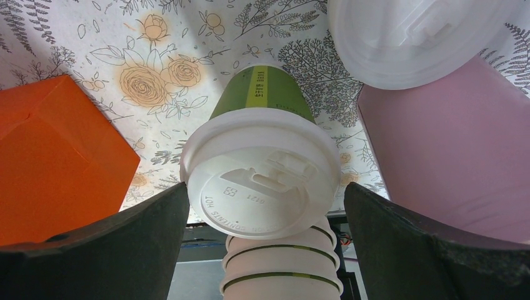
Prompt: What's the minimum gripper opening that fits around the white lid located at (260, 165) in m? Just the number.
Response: 0.083

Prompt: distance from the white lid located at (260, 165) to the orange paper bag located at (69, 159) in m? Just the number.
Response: 0.172

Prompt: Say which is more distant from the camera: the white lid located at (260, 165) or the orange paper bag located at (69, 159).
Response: orange paper bag

